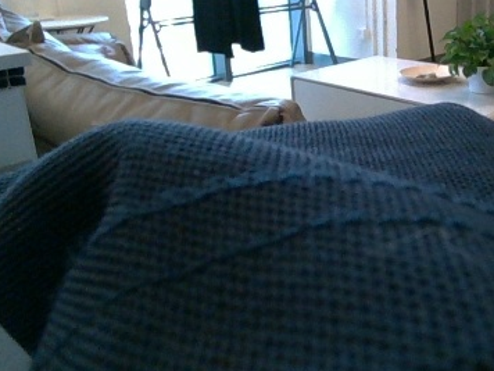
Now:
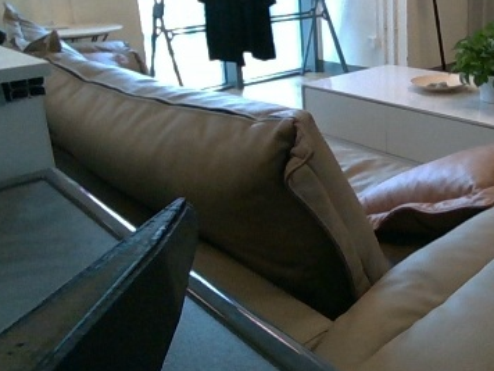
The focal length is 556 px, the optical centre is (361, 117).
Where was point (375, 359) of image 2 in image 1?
hidden
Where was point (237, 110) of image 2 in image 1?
[223, 100]
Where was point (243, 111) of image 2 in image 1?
[229, 101]
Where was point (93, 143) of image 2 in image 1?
[77, 135]
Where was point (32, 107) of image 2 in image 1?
[12, 97]
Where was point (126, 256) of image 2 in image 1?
on the gripper
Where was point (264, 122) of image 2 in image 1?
[250, 112]
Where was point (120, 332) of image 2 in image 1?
on the gripper
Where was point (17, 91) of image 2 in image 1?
out of view
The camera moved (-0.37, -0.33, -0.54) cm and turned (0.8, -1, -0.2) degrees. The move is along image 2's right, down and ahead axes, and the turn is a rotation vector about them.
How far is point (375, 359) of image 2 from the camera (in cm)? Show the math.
In image 1: hidden, so can't triangulate
Depth ≈ 50.2 cm
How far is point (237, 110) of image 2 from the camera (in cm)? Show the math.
In image 1: (223, 100)
Lens distortion: small
Without the rotation = (223, 100) rotated by (-0.8, 1, 0.2) degrees = (233, 107)
Parallax in x = 233 - 237 = -4 px, too small to triangulate
Depth ≈ 69.8 cm
